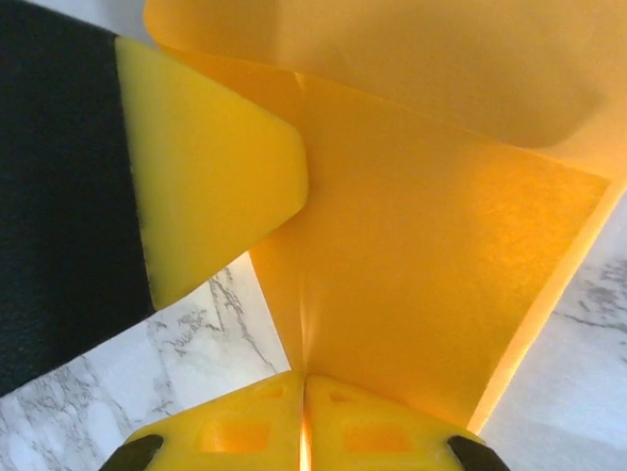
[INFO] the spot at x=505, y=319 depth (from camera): 7.0 centimeters
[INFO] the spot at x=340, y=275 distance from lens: 8.4 centimeters
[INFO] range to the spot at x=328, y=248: 8.4 centimeters
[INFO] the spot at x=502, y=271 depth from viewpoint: 6.8 centimeters
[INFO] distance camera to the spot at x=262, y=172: 6.9 centimeters
